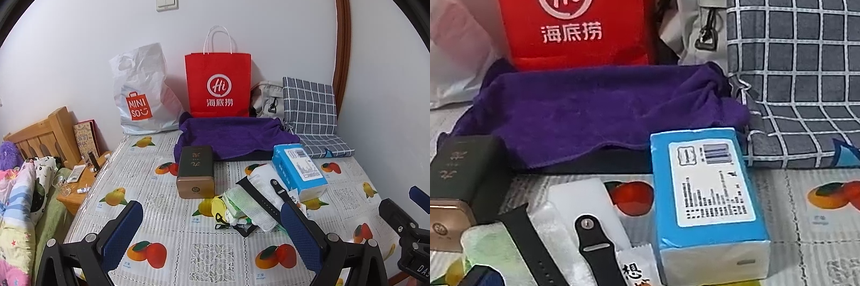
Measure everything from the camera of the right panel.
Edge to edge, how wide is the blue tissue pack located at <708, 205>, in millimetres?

90 mm, roughly.

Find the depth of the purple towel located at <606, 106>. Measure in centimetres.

Looks like 61.4 cm.

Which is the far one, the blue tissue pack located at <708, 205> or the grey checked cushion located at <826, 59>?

The grey checked cushion lies farther out.

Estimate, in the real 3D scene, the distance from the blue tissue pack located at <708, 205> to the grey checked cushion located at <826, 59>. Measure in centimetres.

Somewhere around 31.9 cm.

